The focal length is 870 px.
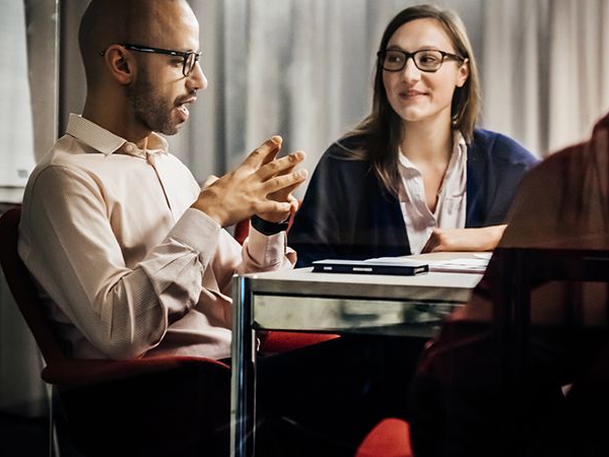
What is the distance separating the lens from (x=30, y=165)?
7.07 feet

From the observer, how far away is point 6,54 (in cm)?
226

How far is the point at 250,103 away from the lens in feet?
6.58

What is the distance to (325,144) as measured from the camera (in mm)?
1944

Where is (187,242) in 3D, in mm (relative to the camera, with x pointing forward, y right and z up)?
(1810, -244, -29)

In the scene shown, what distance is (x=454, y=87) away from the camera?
1827mm

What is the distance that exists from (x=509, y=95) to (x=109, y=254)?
2.90 ft

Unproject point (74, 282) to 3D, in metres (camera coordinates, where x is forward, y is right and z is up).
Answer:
(1.78, -0.47, -0.11)

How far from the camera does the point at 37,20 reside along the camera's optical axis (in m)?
2.22

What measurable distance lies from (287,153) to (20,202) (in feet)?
1.99

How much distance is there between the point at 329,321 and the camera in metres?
1.37

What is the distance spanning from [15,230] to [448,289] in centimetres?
96

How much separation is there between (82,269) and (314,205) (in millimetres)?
522

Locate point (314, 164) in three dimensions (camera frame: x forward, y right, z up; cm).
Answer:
(195, 2, 14)

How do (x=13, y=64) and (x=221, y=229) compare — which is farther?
(x=13, y=64)

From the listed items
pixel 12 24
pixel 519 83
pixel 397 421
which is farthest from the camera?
pixel 12 24

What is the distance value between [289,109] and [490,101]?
0.46m

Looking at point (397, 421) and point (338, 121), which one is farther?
point (338, 121)

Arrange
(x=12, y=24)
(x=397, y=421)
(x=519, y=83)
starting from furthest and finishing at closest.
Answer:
(x=12, y=24) > (x=519, y=83) > (x=397, y=421)

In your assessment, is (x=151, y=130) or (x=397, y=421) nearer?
(x=397, y=421)

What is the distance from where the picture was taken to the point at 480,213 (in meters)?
1.81

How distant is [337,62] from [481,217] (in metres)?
0.47

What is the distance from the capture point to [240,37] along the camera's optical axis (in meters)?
2.02
